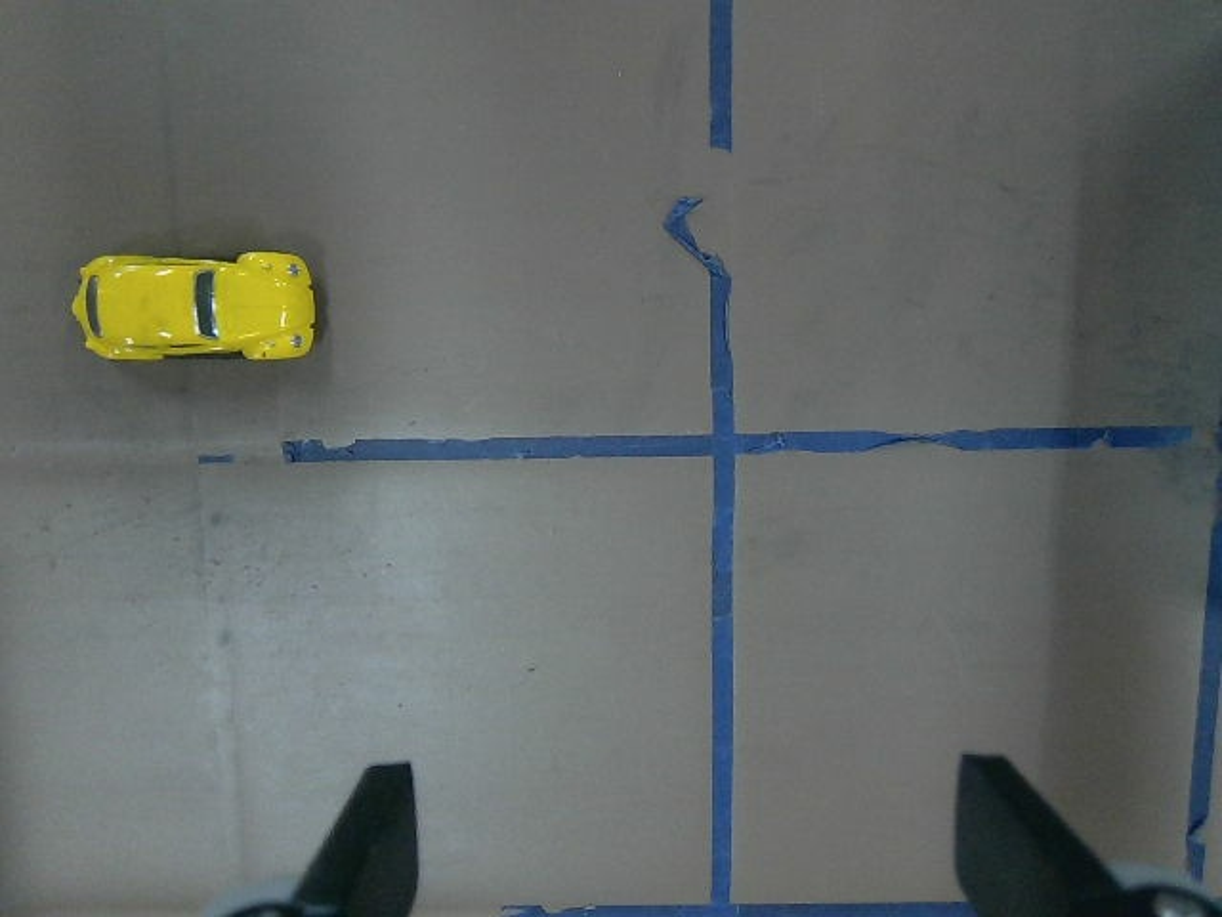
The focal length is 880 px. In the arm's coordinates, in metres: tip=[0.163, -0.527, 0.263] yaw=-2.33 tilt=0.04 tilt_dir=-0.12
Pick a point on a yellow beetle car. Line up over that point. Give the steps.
Yellow beetle car: pixel (142, 306)
Spot straight below the gripper: (654, 543)
Error right in the image ≈ -0.218 m
Error up in the image ≈ 0.112 m
Image right, in the arm's axes = (cos(yaw), sin(yaw)) = (cos(-2.33), sin(-2.33)) = (-0.688, -0.725)
Image up, in the arm's axes = (-sin(yaw), cos(yaw)) = (0.725, -0.688)
Move = error right × image right + error up × image up = -0.218 × (-0.688, -0.725) + 0.112 × (0.725, -0.688) = (0.231, 0.081) m
New position = tip + move = (0.163, -0.527) + (0.231, 0.081) = (0.394, -0.446) m
Distance to move = √(0.231² + 0.081²) = 0.245 m
Lined up before the move (within 0.02 m)? 0.245 ≥ 0.02, so no
